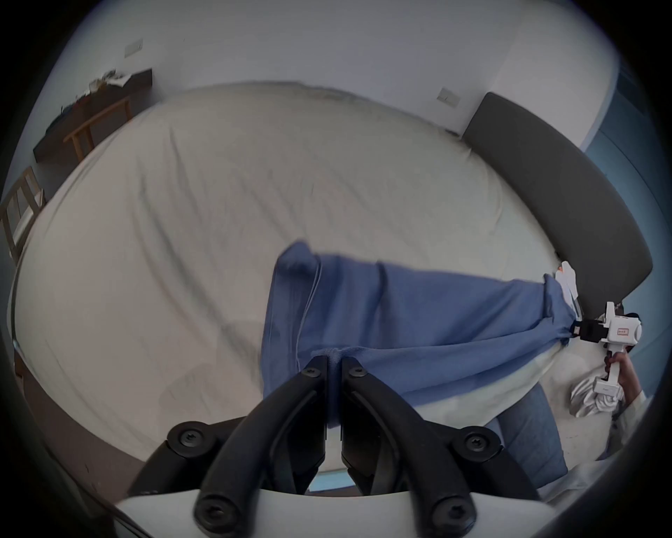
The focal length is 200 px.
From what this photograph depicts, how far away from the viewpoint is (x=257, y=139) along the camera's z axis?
32.6cm

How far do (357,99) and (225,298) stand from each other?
1.233 m

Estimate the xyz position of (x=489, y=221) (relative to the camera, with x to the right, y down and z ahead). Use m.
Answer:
(0.387, -0.123, 0.397)

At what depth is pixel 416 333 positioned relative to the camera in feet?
0.592

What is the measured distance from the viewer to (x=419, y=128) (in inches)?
30.62

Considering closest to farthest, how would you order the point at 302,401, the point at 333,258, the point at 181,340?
the point at 302,401 < the point at 181,340 < the point at 333,258

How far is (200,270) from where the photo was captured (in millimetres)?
168

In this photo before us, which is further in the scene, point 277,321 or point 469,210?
point 469,210

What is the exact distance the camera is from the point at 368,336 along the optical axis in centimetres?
17.1

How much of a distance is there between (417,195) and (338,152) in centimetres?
17.7

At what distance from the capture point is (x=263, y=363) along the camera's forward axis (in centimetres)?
14.3

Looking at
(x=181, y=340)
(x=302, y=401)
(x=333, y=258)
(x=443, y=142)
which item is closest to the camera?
(x=302, y=401)

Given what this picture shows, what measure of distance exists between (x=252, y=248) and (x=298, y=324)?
95 mm

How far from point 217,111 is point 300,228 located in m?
0.574

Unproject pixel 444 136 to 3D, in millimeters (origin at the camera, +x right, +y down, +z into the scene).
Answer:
(628, -776, 881)

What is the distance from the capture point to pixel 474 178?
565 millimetres

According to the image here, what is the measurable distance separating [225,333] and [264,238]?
0.108 metres

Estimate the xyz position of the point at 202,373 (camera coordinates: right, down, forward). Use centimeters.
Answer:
(-10.9, 8.4, 12.4)

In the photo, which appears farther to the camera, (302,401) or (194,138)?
(194,138)

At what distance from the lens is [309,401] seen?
69 millimetres

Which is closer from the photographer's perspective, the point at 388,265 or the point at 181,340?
the point at 181,340

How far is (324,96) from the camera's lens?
0.728 meters

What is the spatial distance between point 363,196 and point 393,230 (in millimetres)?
73
